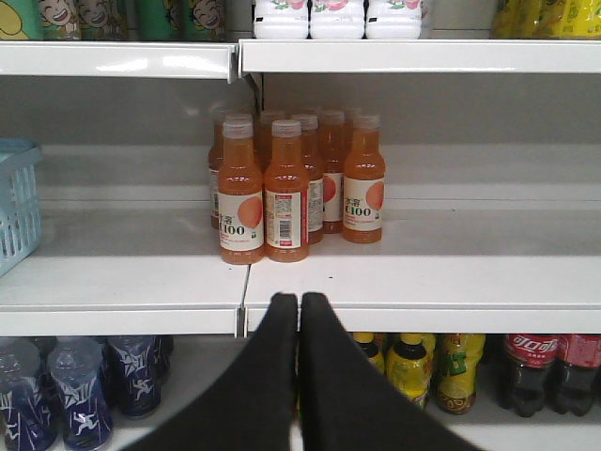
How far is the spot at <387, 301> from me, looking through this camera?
0.572 metres
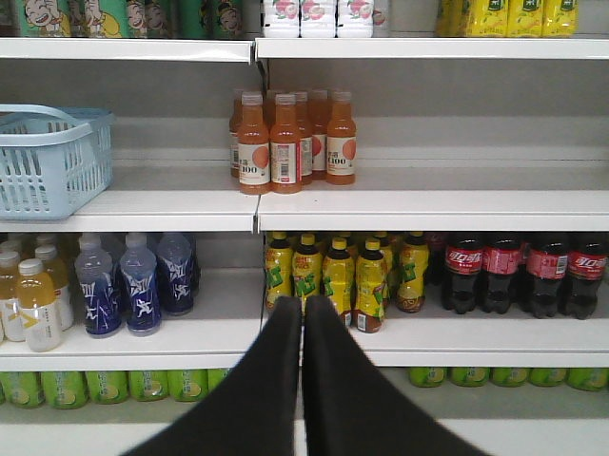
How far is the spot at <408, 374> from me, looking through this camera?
1.260 metres
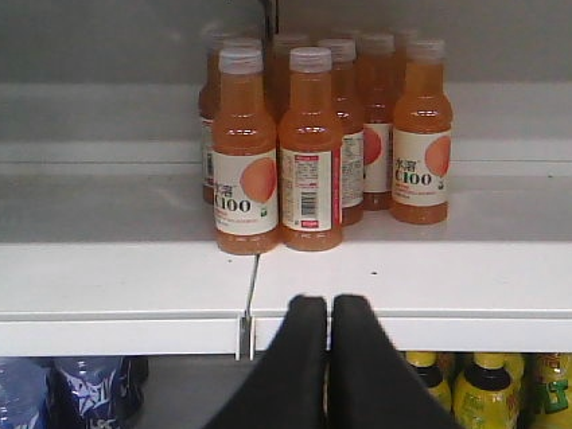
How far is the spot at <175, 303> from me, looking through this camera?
0.587 metres
